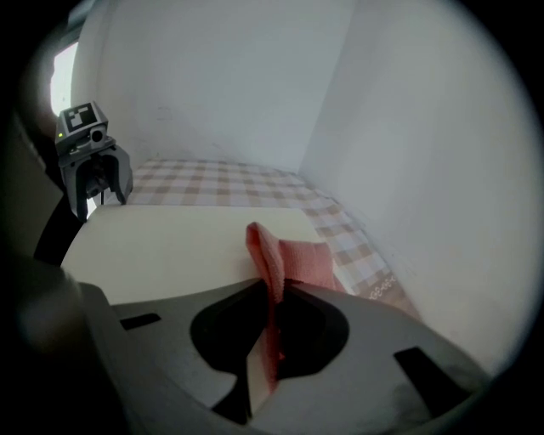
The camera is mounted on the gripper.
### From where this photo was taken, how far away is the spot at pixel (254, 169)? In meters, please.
0.468

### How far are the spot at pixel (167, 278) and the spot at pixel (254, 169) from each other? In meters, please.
0.443

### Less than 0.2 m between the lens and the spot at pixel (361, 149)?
No

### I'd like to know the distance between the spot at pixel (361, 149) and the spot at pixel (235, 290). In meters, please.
0.463

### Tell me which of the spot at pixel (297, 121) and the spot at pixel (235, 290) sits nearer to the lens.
spot at pixel (235, 290)

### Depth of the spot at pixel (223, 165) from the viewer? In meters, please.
0.435

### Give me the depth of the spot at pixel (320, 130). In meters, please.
0.476

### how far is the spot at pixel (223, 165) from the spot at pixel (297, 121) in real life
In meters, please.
0.363

